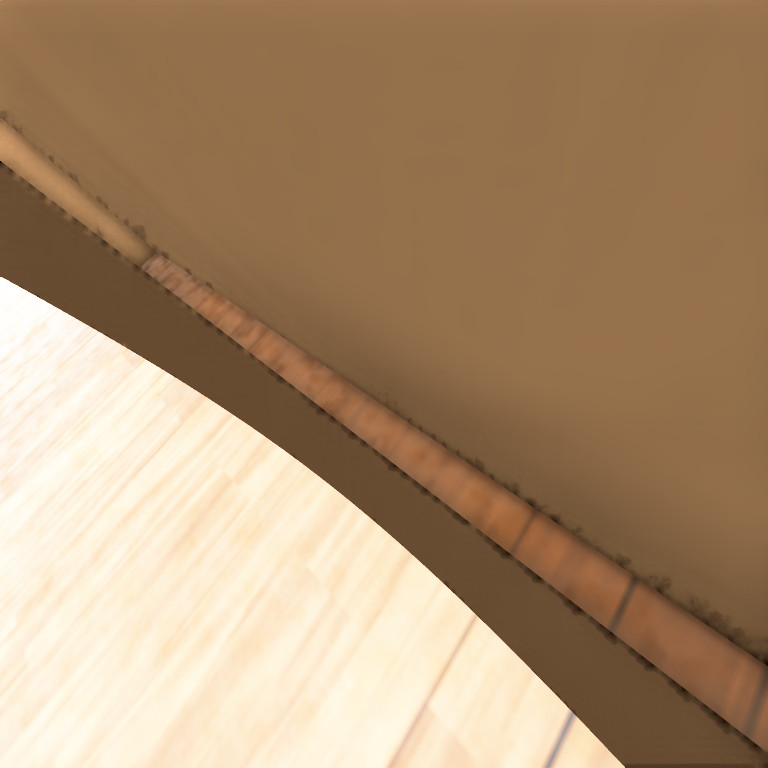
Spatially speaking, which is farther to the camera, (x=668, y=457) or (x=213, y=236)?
(x=213, y=236)

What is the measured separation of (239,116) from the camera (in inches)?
4.77

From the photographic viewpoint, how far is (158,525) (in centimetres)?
58.2

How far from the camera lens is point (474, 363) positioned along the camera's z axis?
0.17 metres

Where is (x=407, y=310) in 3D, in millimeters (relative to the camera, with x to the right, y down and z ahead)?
(14, -45, 170)

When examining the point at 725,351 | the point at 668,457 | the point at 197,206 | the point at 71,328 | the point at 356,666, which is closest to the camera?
the point at 725,351

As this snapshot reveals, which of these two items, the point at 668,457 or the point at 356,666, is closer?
the point at 668,457

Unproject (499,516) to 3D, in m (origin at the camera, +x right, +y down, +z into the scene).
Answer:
(0.188, 0.215, 0.454)

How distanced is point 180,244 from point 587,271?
25.97 inches

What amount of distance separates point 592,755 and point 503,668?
0.11 metres

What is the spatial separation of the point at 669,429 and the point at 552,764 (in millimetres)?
508

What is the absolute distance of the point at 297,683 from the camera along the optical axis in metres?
0.43

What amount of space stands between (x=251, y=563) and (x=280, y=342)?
0.48 m

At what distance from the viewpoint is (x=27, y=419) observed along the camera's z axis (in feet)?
2.64

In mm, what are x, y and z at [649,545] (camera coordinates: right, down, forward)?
(232, 141, 244)

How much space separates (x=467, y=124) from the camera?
0.07 metres

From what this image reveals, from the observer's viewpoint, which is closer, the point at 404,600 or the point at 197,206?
the point at 197,206

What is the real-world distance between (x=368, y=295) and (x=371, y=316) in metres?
0.03

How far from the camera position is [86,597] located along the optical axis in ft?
1.82

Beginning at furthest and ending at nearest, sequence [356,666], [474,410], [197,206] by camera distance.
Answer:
[356,666], [197,206], [474,410]

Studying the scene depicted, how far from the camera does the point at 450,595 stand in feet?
1.40

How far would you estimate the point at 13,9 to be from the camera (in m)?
0.17

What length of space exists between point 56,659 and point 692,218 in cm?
98.5
